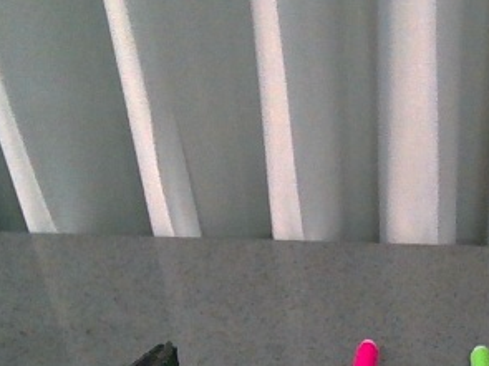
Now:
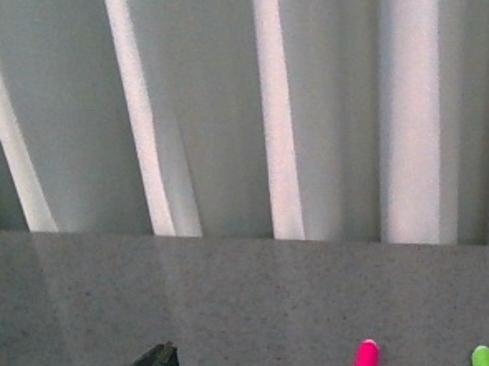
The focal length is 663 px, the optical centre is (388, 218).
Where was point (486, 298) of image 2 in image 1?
[485, 298]
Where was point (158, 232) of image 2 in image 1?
[157, 233]
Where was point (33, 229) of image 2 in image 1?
[33, 230]
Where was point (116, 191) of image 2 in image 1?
[116, 192]
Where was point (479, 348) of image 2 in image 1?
[478, 348]
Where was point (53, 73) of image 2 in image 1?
[52, 75]
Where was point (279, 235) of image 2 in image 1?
[278, 236]
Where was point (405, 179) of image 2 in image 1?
[403, 179]
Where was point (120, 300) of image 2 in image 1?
[119, 301]
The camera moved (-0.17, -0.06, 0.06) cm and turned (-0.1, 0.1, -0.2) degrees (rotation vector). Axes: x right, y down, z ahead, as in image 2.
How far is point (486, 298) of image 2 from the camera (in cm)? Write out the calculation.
In image 1: (485, 298)
Lens distortion: small
Without the rotation = (485, 298) rotated by (0.1, -0.1, 0.2) degrees = (484, 297)
Shift in x = 484 - 486 = -2 px, too small to triangulate
Estimated depth ≈ 57.5 cm
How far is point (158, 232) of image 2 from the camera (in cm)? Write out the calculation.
In image 1: (157, 233)
Lens distortion: small
Without the rotation = (157, 233) rotated by (0.1, -0.1, 0.2) degrees = (156, 231)
Shift in x = 156 - 158 = -2 px, too small to triangulate
Estimated depth ≈ 67.8 cm
